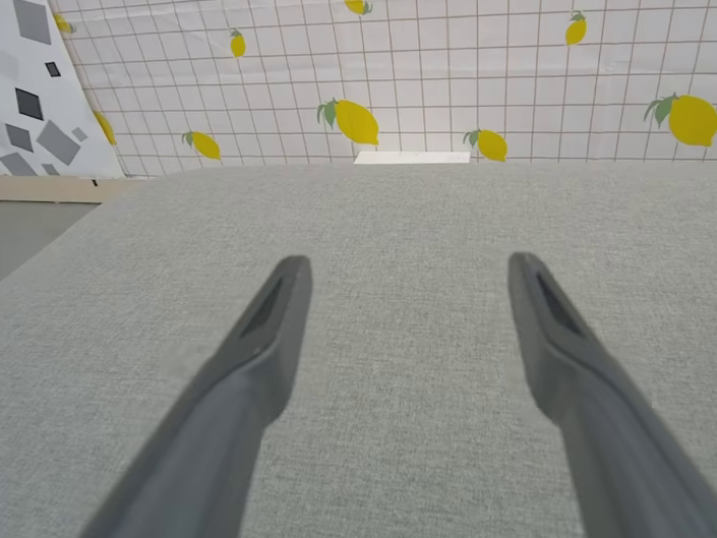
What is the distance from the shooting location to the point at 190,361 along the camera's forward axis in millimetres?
261

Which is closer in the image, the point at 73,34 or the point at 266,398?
the point at 266,398

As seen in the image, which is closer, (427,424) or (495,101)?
(427,424)

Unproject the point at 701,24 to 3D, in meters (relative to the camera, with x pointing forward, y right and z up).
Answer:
(0.685, 0.519, 0.371)

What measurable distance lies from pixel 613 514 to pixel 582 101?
876 millimetres

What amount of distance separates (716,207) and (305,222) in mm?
274

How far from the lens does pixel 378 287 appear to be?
0.921 ft

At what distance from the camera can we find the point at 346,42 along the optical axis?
838 millimetres

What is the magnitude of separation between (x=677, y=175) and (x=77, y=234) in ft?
1.572

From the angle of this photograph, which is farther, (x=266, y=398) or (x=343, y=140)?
(x=343, y=140)

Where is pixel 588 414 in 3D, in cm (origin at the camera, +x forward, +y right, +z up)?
(7.0, 3.3, -2.1)

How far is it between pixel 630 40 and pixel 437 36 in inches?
11.98

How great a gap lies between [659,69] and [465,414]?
0.784 m

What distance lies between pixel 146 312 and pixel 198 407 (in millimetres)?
249

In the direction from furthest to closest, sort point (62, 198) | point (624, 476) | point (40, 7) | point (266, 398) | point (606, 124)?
point (62, 198)
point (40, 7)
point (606, 124)
point (266, 398)
point (624, 476)

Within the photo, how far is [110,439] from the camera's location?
0.756 feet

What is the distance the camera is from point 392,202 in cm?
36.0

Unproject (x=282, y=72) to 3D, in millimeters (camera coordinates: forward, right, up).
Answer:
(901, -142, 365)

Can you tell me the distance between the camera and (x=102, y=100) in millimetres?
1041

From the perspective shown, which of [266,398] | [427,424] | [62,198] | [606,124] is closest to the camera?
[266,398]

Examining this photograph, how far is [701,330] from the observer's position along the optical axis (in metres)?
0.221

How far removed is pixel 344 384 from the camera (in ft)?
0.758

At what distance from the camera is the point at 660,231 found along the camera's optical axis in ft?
0.939
